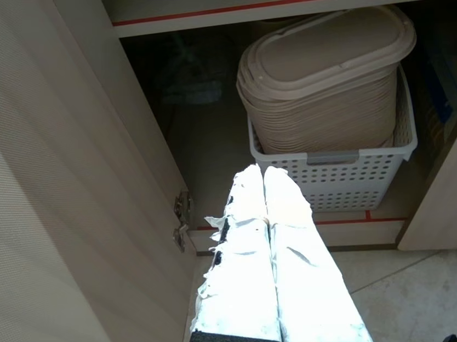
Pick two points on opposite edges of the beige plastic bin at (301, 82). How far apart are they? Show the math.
Real size ≈ 22.8 cm
Edges: (238, 88), (395, 75)
Size in the image = √((395 - 238)² + (88 - 75)²) = 158 px
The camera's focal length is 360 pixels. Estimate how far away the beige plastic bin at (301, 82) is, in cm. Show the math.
Depth = focal length · real size / size in the image = 360 · 22.8 / 158 = 51.9 cm
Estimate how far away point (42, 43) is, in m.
0.308
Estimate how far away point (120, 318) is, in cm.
44.0
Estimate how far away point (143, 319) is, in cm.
50.1
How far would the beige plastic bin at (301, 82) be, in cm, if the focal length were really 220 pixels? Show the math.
Depth = focal length · real size / size in the image = 220 · 22.8 / 158 = 31.7 cm
